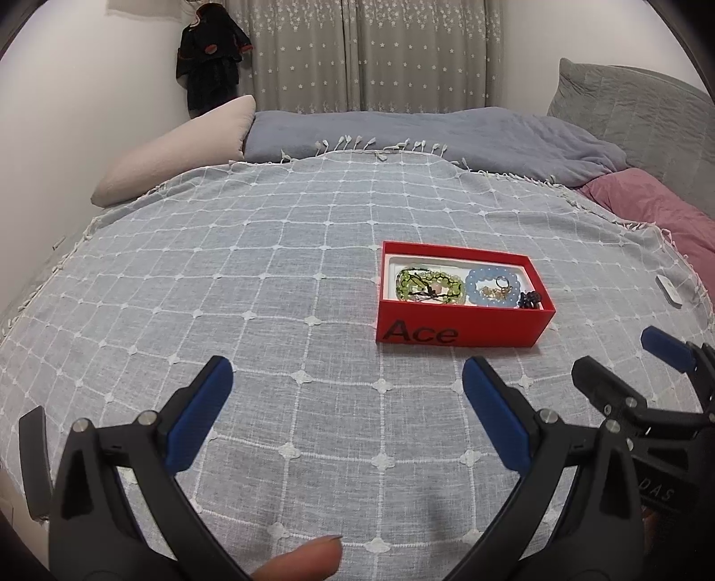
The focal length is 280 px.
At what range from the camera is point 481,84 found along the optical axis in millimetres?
1669

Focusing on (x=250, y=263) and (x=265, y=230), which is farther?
(x=265, y=230)

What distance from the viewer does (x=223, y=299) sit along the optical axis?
12.40 inches

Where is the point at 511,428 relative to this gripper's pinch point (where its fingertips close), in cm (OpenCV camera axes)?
(5.0, 1.0, -6.7)

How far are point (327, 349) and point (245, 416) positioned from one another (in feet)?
0.33

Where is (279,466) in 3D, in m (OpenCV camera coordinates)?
(-0.051, 0.142, 0.172)

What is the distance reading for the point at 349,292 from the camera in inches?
12.57

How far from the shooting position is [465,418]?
19.7 centimetres

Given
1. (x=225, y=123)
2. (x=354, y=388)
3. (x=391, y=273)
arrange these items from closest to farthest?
1. (x=354, y=388)
2. (x=391, y=273)
3. (x=225, y=123)

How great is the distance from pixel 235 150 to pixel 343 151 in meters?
0.33

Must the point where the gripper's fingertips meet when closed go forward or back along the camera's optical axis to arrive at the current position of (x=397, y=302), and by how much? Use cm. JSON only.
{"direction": "forward", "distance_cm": 9.5}

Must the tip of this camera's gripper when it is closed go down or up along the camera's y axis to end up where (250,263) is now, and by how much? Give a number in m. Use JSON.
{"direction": "up", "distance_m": 0.060}

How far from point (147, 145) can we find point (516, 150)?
1.33m

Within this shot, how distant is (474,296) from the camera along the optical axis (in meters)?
0.25

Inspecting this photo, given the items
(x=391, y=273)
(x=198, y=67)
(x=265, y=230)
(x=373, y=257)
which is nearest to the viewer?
(x=391, y=273)

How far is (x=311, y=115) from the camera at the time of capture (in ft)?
3.03

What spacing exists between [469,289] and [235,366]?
0.797 feet

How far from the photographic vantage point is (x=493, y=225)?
43.7 cm

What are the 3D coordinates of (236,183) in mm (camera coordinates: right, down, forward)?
(-272, -243, 614)

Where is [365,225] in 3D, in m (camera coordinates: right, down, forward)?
(0.030, -0.090, 0.433)

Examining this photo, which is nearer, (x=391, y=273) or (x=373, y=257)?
(x=391, y=273)

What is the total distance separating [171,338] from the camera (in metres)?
0.27

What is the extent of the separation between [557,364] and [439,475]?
175 millimetres

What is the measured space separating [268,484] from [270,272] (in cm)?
25.6

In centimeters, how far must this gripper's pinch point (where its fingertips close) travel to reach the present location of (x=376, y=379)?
11.9

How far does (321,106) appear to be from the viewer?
1.92 metres
